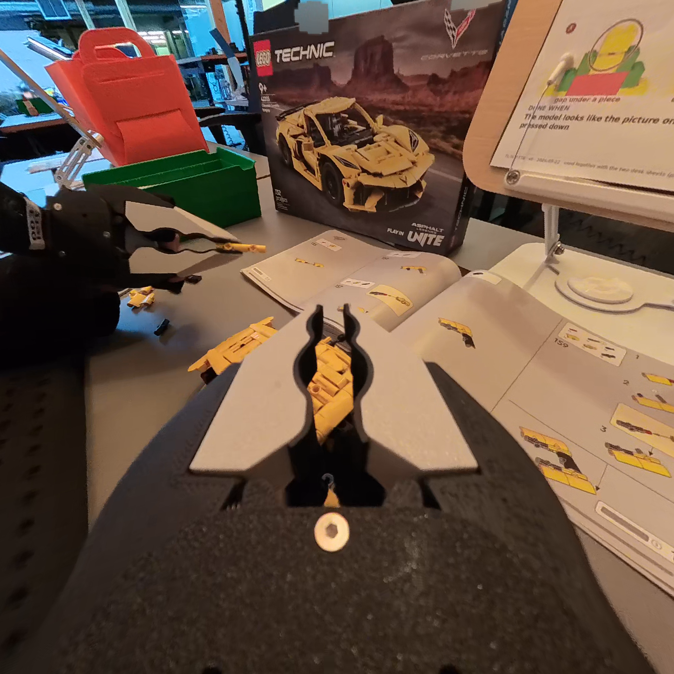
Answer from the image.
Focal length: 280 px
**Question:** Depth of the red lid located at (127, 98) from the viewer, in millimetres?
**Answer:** 781 mm

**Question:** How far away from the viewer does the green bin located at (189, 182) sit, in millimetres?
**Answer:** 484 mm

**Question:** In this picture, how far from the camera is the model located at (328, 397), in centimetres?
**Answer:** 18.9 cm

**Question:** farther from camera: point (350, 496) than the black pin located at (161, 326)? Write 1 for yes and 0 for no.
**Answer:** 0

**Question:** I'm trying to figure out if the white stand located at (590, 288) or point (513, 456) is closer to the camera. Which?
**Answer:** Point (513, 456)

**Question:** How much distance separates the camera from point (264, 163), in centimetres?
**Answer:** 90.9 cm

